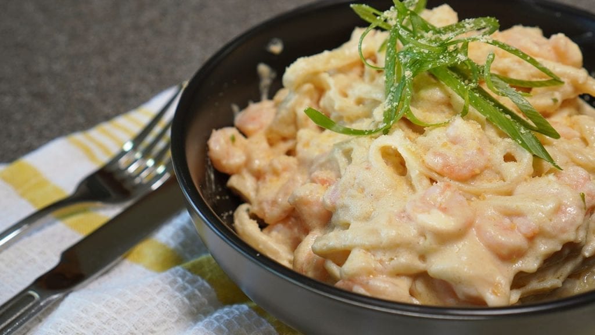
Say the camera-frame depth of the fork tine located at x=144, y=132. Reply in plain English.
The range from the camera to the fork tine located at x=144, y=132 is 0.374 m.

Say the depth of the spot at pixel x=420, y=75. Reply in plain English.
The range from the camera to the spot at pixel x=420, y=75 is 0.292 m.

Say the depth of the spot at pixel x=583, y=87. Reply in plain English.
The range from the camera to the spot at pixel x=583, y=87 is 0.299 m.

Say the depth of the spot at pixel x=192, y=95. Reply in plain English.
The range from the camera to the spot at pixel x=192, y=95 is 0.313 m.

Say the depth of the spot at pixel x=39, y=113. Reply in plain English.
The range from the camera to the spot at pixel x=39, y=113 is 0.451 m.

